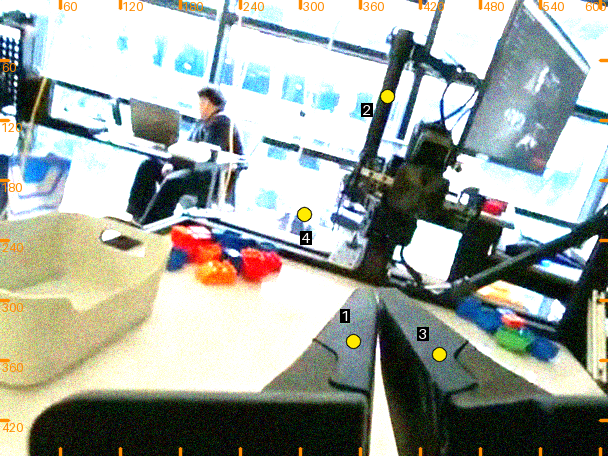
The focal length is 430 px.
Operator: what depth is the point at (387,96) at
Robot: Its depth is about 109.9 cm.
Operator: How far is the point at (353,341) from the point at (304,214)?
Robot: Roughly 348.8 cm in a straight line.
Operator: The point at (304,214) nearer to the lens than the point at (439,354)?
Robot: No.
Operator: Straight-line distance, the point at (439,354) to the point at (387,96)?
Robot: Around 111.1 cm.
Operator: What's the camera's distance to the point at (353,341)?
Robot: Roughly 7.3 cm.
